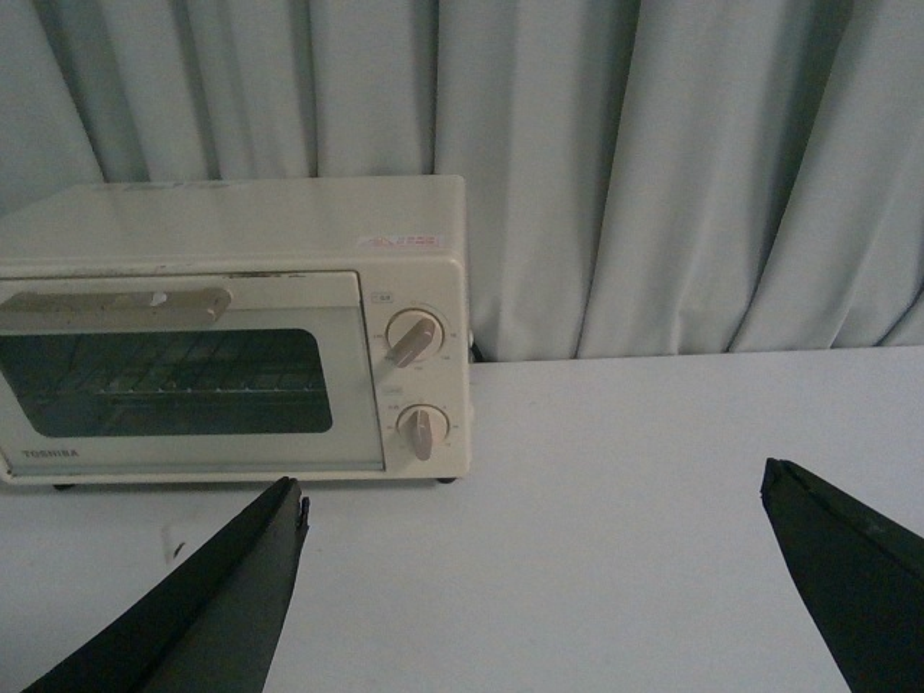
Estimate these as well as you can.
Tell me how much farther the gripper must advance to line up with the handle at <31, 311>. 0.222 metres
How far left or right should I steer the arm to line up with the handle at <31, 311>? left: 0.260 metres
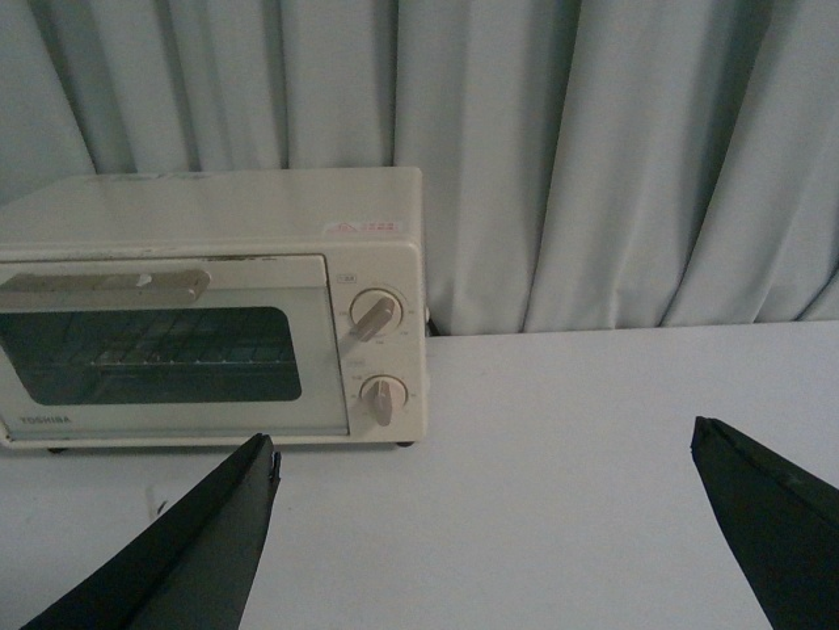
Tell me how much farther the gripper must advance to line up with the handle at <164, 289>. 0.219 metres
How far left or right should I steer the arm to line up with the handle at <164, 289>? left: 0.171 metres
